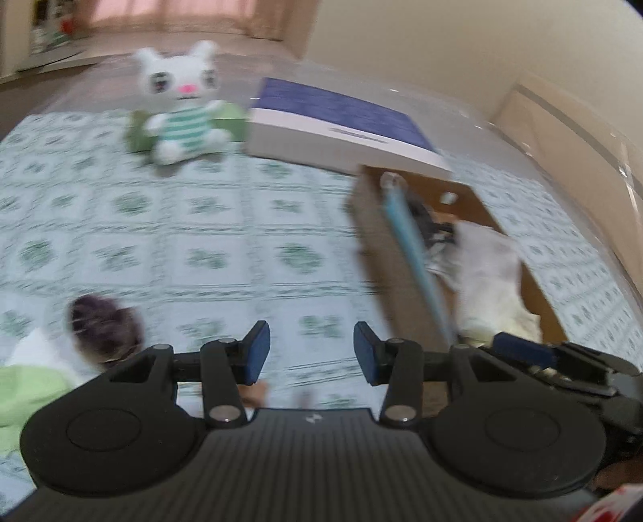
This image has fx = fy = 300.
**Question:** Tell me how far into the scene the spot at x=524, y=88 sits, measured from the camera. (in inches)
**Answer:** Depth: 48 in.

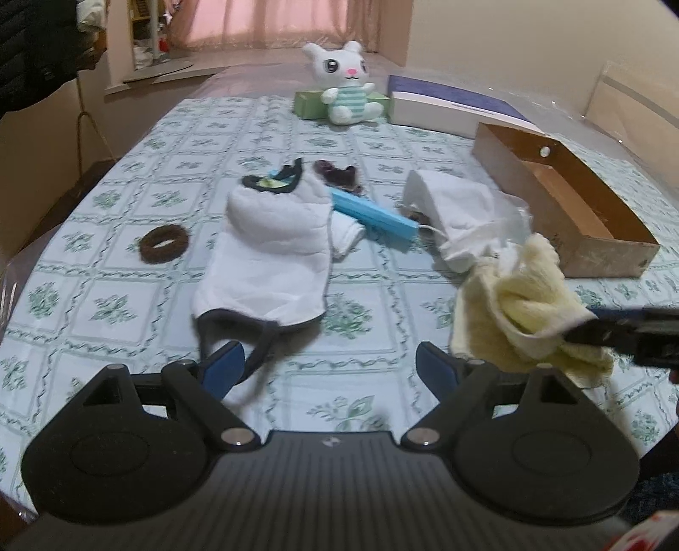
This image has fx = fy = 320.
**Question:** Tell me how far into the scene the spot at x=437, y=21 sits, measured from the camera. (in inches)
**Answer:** Depth: 41 in.

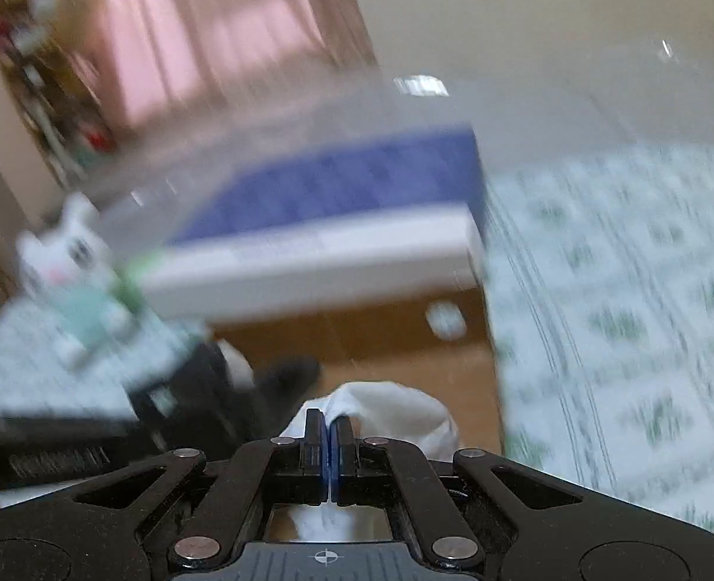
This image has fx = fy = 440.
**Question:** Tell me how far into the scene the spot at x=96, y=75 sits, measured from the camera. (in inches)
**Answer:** Depth: 67 in.

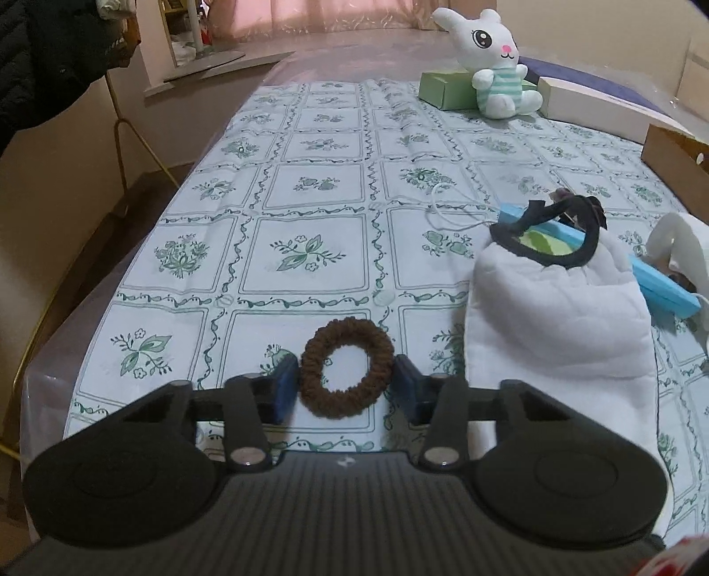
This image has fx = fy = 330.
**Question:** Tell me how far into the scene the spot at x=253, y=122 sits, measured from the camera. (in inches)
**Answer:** Depth: 15 in.

